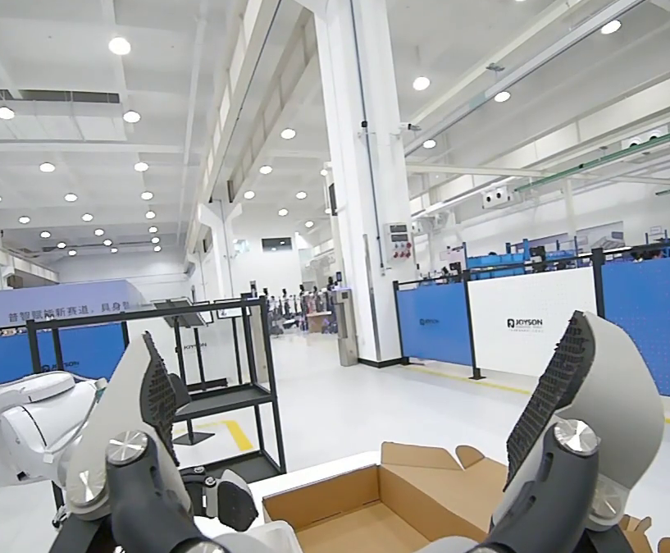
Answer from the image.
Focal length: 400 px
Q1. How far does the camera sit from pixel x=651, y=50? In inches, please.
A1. 156.8 inches

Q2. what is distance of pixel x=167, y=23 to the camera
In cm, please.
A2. 378.7 centimeters

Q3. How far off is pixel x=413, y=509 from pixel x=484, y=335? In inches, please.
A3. 113.7 inches

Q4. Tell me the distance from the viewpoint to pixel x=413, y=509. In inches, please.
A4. 22.6 inches

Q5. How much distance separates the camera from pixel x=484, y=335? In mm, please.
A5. 3235 millimeters

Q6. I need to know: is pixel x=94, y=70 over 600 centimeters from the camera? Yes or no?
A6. No

